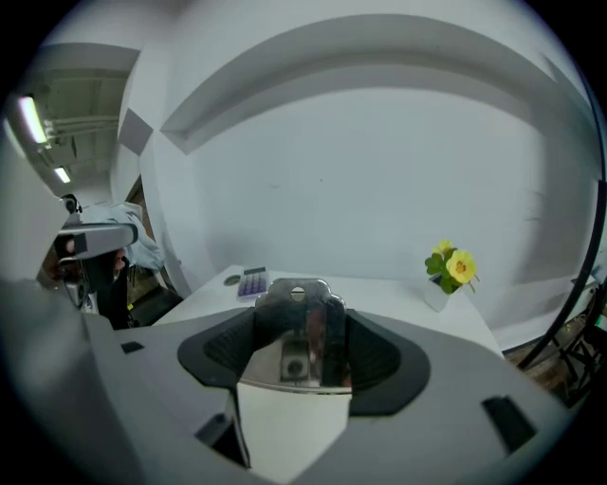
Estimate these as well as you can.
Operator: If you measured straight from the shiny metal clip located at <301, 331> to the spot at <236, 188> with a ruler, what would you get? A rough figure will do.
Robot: 65 centimetres.
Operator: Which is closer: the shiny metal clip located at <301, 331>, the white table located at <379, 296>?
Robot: The shiny metal clip.
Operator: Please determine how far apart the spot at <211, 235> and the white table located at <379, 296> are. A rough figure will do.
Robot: 87 centimetres.
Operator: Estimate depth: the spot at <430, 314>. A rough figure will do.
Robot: 24 centimetres.
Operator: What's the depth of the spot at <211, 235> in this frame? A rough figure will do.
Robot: 75 centimetres.
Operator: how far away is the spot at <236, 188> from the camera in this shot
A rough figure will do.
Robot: 58 centimetres.
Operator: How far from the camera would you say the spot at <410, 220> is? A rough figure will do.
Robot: 39 centimetres.
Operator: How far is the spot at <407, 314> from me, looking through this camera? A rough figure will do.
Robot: 26 centimetres.
